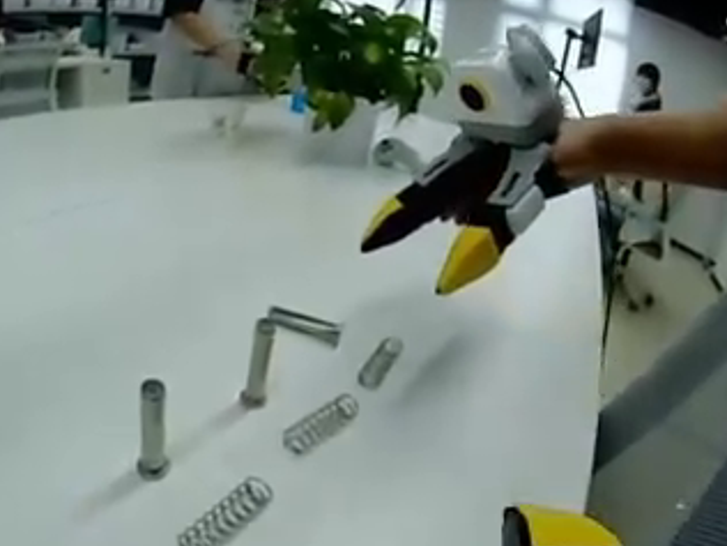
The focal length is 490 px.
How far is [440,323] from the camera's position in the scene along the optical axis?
430mm

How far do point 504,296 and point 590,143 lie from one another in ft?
0.707

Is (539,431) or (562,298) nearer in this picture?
(539,431)

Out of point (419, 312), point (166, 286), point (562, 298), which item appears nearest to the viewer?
point (166, 286)

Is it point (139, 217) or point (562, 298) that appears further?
point (562, 298)

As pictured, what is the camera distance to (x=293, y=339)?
356mm

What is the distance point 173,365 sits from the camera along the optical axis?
0.296 meters

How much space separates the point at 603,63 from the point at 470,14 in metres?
1.459

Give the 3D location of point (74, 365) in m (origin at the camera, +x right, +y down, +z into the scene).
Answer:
(-0.183, 0.060, 0.268)

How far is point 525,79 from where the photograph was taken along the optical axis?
30.8 cm

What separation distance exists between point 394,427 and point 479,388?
0.298 ft

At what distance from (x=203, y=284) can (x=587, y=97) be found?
192.44 inches

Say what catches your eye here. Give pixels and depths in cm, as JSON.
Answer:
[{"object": "potted plant", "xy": [341, 56], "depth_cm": 81.4}, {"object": "springs", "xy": [224, 519], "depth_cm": 20.1}]

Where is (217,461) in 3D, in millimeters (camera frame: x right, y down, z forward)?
(-74, 101, 236)

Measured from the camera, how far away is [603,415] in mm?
376

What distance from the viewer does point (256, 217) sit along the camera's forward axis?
1.841ft

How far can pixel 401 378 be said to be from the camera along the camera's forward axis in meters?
0.345

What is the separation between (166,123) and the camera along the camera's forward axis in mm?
990
